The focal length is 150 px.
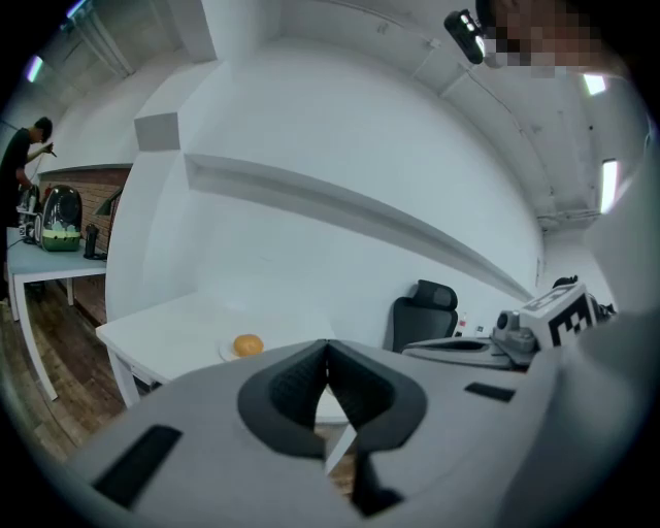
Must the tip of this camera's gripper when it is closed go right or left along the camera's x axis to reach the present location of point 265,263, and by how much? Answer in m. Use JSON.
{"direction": "left", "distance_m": 0.350}

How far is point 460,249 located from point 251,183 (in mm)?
1530

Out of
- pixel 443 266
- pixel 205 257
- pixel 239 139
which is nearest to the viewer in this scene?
pixel 239 139

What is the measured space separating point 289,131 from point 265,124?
0.140 m

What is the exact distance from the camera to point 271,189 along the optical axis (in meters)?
0.789

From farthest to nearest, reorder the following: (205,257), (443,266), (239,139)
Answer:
(443,266)
(205,257)
(239,139)

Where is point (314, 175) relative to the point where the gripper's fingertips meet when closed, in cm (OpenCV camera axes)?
(-8.2, -47.3, 57.0)

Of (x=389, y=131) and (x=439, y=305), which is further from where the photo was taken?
(x=439, y=305)

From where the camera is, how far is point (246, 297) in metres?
0.777

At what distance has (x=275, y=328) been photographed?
64.9 cm

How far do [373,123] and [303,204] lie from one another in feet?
2.240

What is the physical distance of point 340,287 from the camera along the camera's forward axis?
0.884 meters

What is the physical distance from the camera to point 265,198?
0.784 metres

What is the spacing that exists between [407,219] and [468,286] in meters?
0.970

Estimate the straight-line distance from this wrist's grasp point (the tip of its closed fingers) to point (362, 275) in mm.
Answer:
821

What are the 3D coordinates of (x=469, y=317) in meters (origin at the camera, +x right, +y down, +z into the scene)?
(1.358, 0.518, 1.162)

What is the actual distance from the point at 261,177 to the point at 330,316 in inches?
34.96

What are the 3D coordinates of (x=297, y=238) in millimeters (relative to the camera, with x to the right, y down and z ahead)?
(-174, -136, 827)

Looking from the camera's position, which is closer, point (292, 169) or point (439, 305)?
point (292, 169)

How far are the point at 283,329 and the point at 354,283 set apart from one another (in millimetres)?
467

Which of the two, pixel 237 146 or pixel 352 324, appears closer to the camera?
pixel 237 146

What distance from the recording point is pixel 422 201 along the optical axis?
81.3 cm

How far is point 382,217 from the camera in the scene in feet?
3.043

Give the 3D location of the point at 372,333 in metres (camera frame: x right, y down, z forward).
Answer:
(0.280, 0.453, 0.937)

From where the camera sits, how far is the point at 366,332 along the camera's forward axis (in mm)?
927

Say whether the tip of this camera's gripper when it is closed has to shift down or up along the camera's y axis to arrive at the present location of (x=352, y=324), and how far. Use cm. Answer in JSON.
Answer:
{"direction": "down", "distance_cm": 31.6}

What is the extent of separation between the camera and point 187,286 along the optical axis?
70.0cm
